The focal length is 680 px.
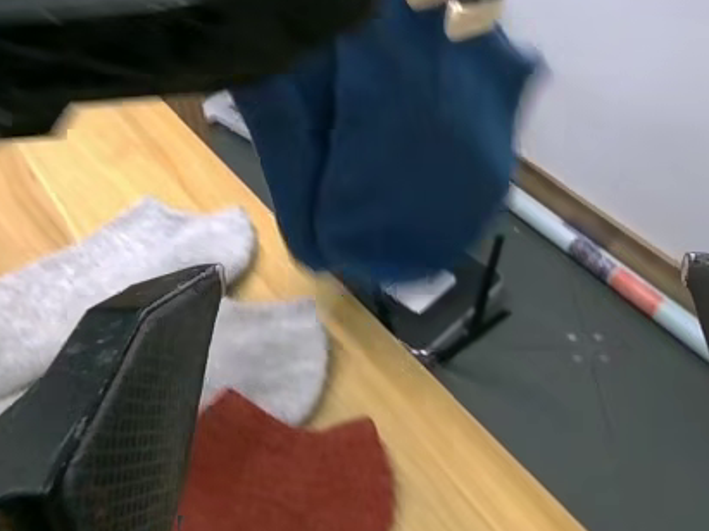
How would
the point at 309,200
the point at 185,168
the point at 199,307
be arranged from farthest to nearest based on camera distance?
1. the point at 185,168
2. the point at 309,200
3. the point at 199,307

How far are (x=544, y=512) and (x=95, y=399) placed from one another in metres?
0.240

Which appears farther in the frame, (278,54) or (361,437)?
(361,437)

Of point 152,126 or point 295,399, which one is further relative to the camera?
point 152,126

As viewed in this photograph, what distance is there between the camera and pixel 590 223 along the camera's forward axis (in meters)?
1.226

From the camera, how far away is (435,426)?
0.972ft

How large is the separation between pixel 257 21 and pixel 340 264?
7.49 inches

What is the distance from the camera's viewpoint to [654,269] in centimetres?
114.3

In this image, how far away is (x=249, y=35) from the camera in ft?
0.385

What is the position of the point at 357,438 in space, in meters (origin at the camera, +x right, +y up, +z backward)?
(0.002, -0.071, -0.286)

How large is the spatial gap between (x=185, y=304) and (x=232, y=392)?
0.212 m

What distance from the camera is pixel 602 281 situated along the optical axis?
3.926 feet

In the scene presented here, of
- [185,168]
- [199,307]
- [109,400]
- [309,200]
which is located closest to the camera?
[109,400]

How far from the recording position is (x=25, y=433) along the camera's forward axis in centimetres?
6.6

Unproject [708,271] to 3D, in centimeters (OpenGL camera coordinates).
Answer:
(5.3, -0.1, -9.8)

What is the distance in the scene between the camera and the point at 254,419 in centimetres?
29.0

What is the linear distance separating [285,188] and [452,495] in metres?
0.139

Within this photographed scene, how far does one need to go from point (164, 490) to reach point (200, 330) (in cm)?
2.3

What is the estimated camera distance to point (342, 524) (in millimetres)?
265

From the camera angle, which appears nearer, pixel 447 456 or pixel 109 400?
pixel 109 400

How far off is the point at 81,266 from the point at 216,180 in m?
0.094

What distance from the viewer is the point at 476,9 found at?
183 mm

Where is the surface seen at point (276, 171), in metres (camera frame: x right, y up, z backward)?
(-0.030, 0.036, -0.259)
